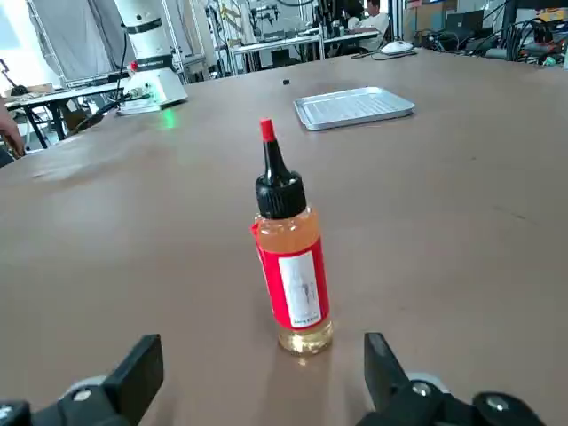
Q1. Along the gripper frame's vertical axis, how far is the oil at x=293, y=271 from where the gripper points? Use mm. Roughly is fine.
A1. Up: 26 mm

Q2. For the next grasp on the oil at x=293, y=271, shift left or shift right?
A2. Right

Q3. Along the gripper's pointing direction, how far is the fingertip plane from the oil at x=293, y=271? Use mm. Roughly is fine.
A3. Approx. 12 mm

